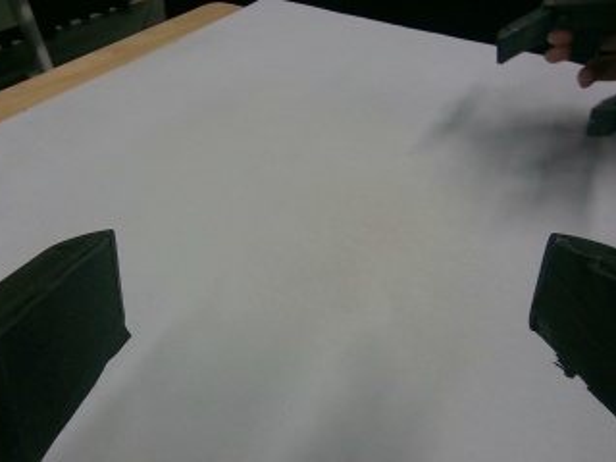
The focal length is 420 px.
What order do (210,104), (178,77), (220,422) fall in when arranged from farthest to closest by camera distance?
1. (178,77)
2. (210,104)
3. (220,422)

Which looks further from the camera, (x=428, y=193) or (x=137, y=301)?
(x=428, y=193)

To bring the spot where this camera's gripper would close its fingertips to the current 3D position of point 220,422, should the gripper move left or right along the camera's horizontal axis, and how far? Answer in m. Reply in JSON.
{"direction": "left", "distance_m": 0.045}

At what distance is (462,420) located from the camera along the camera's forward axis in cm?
20.0

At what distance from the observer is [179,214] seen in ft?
0.944

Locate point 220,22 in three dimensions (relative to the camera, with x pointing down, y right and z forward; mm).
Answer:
(-274, -115, 541)

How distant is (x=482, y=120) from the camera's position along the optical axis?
1.293 ft

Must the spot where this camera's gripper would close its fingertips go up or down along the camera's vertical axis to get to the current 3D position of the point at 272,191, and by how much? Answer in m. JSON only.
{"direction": "up", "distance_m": 0.037}

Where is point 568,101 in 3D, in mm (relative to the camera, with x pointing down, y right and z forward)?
(-128, 257, 422)

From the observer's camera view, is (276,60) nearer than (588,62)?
No

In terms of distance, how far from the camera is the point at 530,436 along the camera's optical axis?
0.650ft

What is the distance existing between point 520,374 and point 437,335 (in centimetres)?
4.4

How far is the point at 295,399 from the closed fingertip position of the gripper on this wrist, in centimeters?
11.6

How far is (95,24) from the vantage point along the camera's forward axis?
1.717 meters

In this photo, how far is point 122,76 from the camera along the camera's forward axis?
423mm

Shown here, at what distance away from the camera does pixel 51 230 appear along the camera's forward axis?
0.885 ft

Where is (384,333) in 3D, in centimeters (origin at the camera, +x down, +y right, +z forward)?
(5.6, 4.1, 23.1)

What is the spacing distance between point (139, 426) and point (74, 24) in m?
1.962

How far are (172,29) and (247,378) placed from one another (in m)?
0.500

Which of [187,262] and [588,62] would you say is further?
[588,62]

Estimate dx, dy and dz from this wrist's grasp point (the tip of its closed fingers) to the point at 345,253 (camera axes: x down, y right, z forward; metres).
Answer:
(0.007, 0.020, 0.158)

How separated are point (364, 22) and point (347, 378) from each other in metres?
0.499

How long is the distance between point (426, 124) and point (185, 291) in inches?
10.47

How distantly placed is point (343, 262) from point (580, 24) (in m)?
0.241

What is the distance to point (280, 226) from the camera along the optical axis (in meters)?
0.285

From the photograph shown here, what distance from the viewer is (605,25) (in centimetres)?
29.8

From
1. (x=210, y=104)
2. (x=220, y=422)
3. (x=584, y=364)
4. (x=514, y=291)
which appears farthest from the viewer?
(x=210, y=104)
